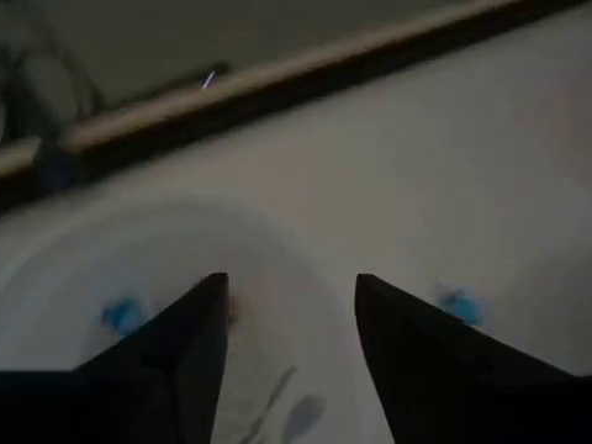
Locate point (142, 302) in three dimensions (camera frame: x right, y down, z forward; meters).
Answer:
(-0.091, 0.048, 0.228)

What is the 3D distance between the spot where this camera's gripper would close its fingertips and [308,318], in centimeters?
16.7

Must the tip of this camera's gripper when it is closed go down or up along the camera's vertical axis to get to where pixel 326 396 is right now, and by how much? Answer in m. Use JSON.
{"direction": "down", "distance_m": 0.093}

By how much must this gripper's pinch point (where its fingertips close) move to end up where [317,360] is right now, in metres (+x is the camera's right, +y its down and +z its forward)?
(0.013, 0.071, 0.155)

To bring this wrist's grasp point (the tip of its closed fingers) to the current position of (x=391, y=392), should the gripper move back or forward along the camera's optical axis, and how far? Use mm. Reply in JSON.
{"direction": "back", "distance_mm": 23}

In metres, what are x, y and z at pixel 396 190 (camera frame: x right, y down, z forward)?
(0.076, -0.024, 0.314)

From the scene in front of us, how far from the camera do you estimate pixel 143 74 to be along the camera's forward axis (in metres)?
1.184

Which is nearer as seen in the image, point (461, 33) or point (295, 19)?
point (461, 33)

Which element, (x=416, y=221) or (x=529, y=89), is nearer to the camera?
(x=416, y=221)

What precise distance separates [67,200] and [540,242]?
356 millimetres

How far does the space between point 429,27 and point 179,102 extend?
0.730 ft

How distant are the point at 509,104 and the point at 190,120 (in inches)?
11.02

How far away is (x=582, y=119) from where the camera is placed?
1.262 ft

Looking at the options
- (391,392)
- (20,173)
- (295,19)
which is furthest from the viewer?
(295,19)

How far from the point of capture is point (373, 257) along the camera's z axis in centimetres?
29.5

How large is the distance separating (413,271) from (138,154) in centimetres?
21.0

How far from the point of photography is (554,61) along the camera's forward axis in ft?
1.301

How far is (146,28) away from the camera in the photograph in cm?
122.7

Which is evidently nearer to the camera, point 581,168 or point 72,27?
point 581,168

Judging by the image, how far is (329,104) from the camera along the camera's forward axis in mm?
319

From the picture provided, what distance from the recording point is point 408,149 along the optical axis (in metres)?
0.327

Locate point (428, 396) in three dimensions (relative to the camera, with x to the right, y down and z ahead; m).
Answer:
(0.023, 0.031, 0.073)

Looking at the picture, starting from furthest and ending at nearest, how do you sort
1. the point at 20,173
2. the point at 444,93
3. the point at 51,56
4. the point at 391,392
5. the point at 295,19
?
1. the point at 295,19
2. the point at 51,56
3. the point at 444,93
4. the point at 20,173
5. the point at 391,392

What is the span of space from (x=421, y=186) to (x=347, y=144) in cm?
6.7

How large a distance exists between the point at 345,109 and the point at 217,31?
114.1 centimetres

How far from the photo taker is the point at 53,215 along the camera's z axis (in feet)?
0.793

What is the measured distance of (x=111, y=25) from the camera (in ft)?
3.943
